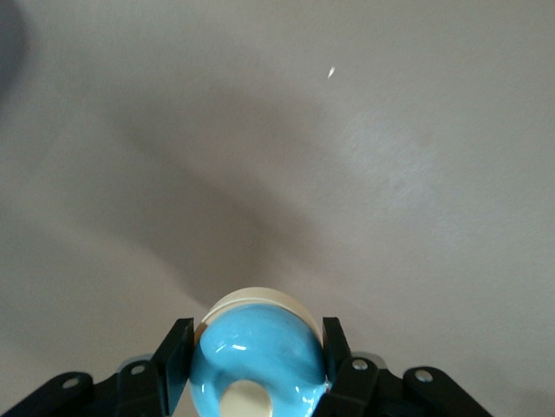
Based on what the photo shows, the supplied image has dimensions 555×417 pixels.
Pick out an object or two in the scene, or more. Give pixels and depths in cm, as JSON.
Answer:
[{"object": "blue bell", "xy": [257, 355], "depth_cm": 12.6}]

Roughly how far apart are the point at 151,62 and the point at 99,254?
132 mm

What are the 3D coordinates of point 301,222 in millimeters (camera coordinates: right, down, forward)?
(14, 8, 221)

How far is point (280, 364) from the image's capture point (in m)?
0.126

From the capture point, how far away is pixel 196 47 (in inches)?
7.87

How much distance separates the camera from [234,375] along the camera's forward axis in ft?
0.413

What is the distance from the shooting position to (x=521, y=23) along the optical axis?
19.1cm

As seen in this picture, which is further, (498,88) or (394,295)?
(394,295)

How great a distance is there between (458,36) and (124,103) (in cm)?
20.5

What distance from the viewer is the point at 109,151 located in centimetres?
21.6

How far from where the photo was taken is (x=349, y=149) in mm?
210

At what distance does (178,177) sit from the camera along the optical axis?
21.8 centimetres

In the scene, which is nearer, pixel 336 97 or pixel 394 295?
pixel 336 97

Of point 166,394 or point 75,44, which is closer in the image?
point 166,394

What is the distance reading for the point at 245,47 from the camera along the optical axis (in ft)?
0.653

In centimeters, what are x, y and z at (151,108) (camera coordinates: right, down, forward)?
(-8.0, -6.3, 20.9)

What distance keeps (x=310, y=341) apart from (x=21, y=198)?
8.54 inches
